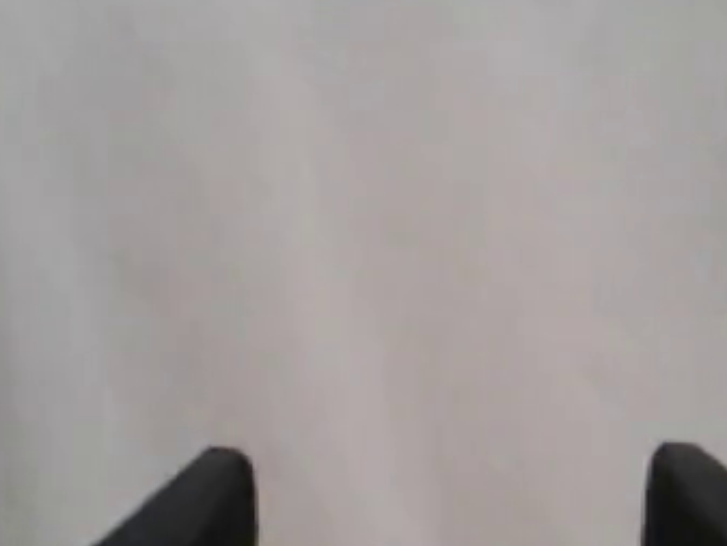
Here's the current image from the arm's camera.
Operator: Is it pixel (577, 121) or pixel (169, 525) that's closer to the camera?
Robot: pixel (169, 525)
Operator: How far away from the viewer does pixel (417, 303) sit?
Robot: approximately 23.5 inches
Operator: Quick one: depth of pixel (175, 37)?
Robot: approximately 21.8 inches
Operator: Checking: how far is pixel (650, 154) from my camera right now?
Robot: approximately 22.6 inches
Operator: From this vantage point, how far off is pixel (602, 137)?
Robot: approximately 22.4 inches
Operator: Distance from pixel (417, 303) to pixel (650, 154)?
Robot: approximately 6.0 inches
